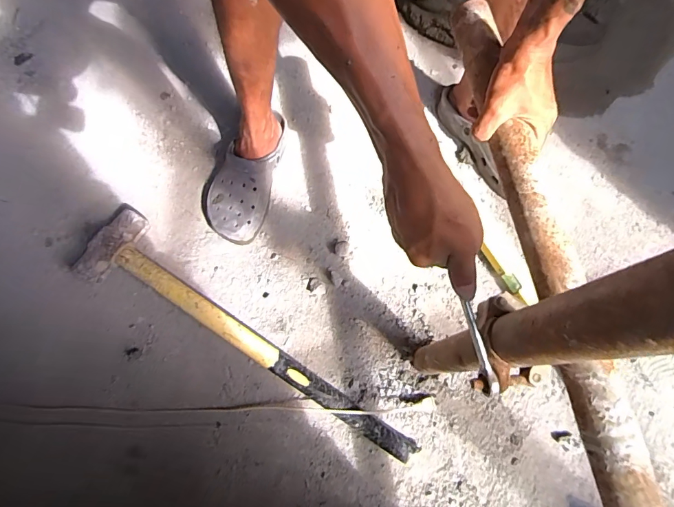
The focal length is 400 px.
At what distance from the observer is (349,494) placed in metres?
0.64

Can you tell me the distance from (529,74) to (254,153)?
18.44 inches

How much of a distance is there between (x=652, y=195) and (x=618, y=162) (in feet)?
0.30

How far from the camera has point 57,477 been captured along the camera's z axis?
61.3 centimetres

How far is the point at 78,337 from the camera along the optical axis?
703 millimetres

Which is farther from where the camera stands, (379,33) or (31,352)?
(31,352)

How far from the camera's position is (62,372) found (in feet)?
2.26

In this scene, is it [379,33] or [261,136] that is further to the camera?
[261,136]

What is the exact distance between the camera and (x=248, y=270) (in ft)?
2.46

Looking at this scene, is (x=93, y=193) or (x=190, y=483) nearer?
(x=190, y=483)

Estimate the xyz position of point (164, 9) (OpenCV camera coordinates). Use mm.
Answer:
(-397, -560, 926)

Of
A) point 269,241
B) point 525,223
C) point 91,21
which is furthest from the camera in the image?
point 91,21

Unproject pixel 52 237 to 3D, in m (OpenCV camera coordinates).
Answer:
(-0.533, -0.030, 0.754)

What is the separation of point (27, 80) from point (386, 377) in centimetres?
94.0

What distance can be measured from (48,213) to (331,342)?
59.0cm

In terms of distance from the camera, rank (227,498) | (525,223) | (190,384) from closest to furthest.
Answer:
1. (525,223)
2. (227,498)
3. (190,384)

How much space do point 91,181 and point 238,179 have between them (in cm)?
31.0

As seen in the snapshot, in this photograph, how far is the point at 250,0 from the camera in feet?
1.66

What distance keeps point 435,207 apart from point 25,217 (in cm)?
81.6

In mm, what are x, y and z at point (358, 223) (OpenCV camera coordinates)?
(42, -58, 782)

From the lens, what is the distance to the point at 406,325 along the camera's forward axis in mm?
723

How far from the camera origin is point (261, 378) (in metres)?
0.69

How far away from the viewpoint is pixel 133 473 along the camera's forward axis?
0.63m
